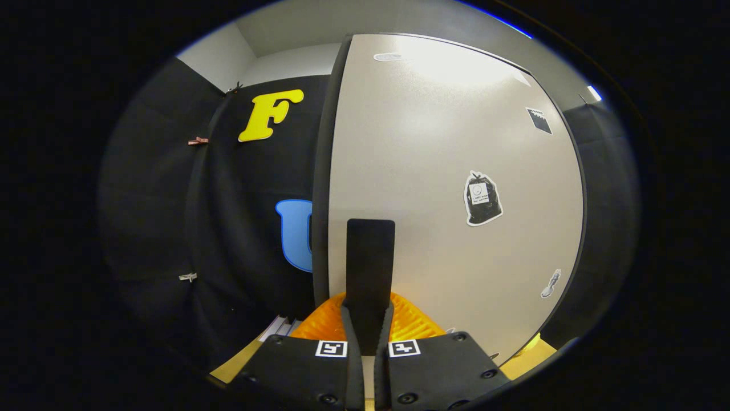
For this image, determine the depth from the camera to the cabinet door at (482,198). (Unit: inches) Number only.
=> 5.2
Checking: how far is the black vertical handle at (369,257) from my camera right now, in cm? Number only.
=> 11.0
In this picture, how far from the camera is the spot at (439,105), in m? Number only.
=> 0.139
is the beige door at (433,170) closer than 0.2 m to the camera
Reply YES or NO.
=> YES.
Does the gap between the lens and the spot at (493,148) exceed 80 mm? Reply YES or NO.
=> YES.
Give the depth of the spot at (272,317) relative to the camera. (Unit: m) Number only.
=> 0.547
